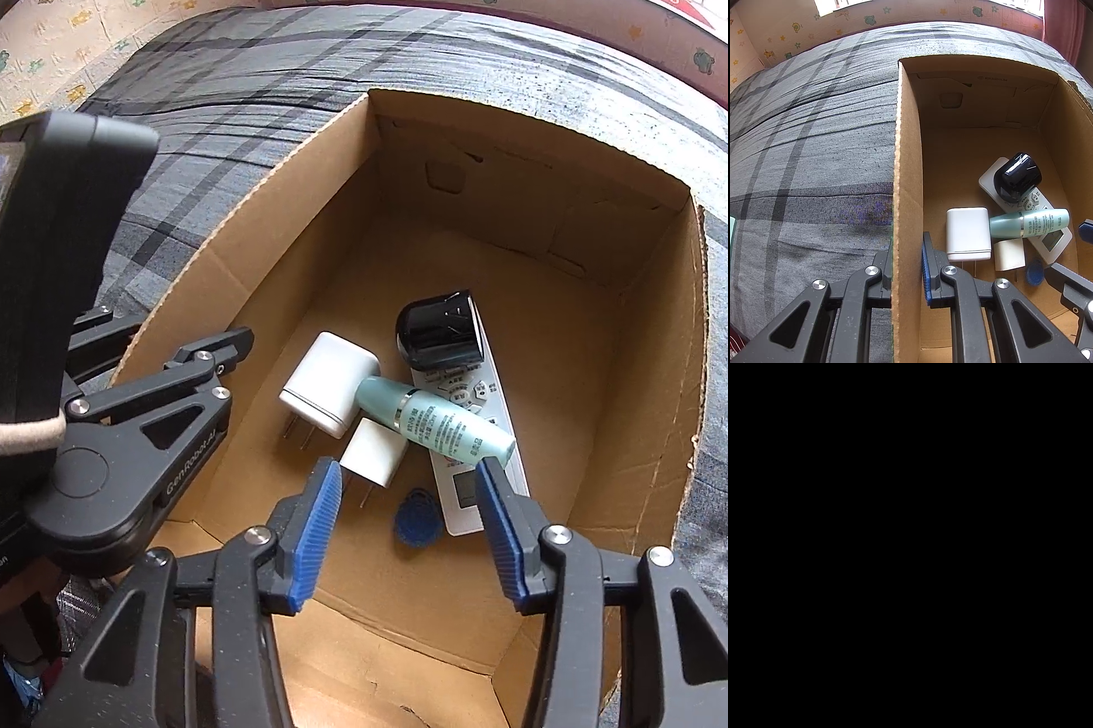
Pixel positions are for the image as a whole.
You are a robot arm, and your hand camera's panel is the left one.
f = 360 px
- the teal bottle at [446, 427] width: 1.0in
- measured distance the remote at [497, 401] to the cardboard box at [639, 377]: 3.3in
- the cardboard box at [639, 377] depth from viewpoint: 6.7in
